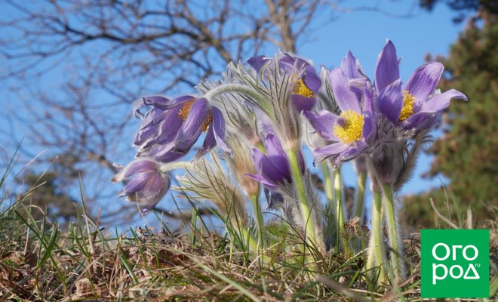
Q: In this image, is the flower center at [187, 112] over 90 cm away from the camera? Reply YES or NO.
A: NO.
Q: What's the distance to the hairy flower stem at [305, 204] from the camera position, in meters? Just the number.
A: 0.474
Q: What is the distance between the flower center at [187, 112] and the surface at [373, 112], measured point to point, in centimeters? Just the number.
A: 10.9
